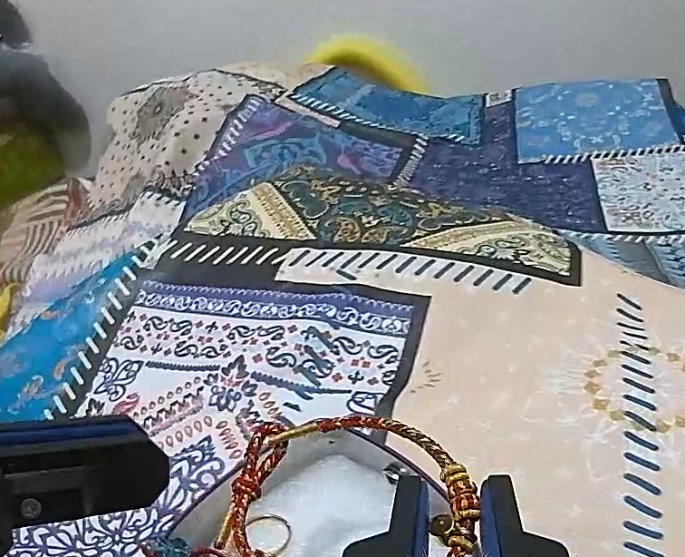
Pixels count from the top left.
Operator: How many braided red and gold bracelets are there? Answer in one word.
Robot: One
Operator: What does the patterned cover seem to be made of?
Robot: Printed fabric
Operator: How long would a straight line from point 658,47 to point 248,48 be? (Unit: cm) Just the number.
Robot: 105
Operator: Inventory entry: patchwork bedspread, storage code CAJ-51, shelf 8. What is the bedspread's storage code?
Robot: The bedspread's storage code is CAJ-51.
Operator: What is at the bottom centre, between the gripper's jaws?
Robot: It is a braided red and gold cord bracelet.
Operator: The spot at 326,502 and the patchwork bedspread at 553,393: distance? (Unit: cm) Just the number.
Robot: 10
